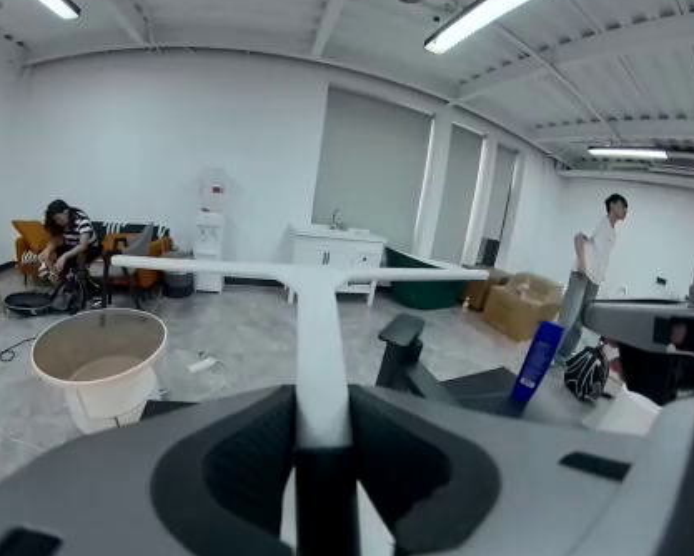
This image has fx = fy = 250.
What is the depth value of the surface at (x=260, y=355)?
approximately 64.3 in
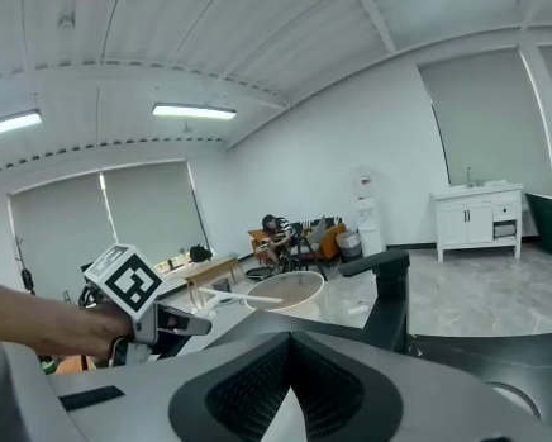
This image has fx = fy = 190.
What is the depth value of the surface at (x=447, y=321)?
approximately 36.4 in
